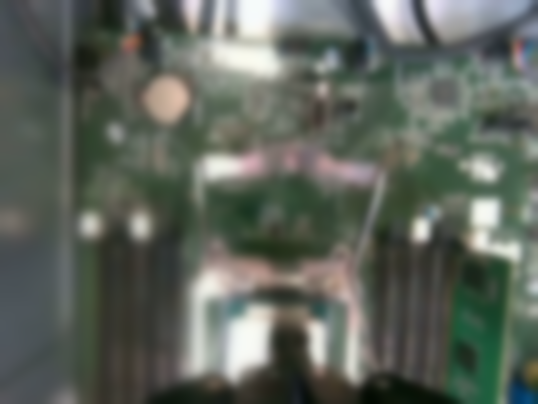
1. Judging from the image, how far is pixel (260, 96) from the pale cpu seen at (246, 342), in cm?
about 10.9cm
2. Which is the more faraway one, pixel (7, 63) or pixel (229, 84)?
pixel (229, 84)
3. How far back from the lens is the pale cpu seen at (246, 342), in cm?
about 15.6cm
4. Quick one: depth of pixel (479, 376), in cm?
about 14.2cm
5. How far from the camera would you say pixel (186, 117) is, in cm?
about 15.9cm
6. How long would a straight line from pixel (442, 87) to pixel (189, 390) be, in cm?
about 15.7cm
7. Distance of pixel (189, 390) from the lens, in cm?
about 9.9cm
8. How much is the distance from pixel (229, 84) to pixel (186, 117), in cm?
about 2.4cm
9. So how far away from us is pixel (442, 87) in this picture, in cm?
about 16.1cm
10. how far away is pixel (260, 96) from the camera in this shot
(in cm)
about 16.1cm
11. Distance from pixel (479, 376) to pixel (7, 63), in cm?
about 20.8cm
